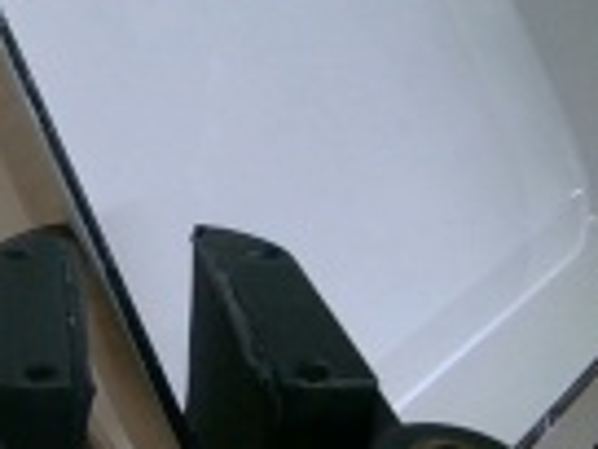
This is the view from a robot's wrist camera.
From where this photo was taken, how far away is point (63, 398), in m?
0.073 metres.

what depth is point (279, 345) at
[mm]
82 millimetres.

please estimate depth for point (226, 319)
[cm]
8.9 centimetres.

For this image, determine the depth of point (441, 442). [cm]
7.6 centimetres.

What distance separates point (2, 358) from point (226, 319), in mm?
22 millimetres.

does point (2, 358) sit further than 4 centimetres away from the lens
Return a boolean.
True

